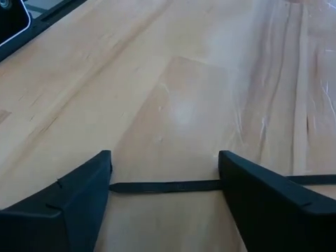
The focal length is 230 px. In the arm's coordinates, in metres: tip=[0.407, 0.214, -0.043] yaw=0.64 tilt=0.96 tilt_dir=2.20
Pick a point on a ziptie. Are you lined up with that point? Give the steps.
Ziptie: pixel (166, 187)
Going straight down, the gripper lands at: (176, 163)
Gap right in the image: about -0.005 m
Gap up in the image: about -0.012 m
Image right, in the arm's axes = (cos(yaw), sin(yaw)) = (cos(0.64), sin(0.64)) = (0.802, 0.597)
Image up, in the arm's axes = (-sin(yaw), cos(yaw)) = (-0.597, 0.802)
Move = gap right * image right + gap up * image up = -0.005 * (0.802, 0.597) + (-0.012) * (-0.597, 0.802) = (0.003, -0.013) m
New position = tip + move = (0.407, 0.214) + (0.003, -0.013) = (0.410, 0.201) m
Distance to move = sqrt(0.003^2 + (-0.013)^2) = 0.013 m
Lined up (within 0.02 m)? 0.013 < 0.02, so yes
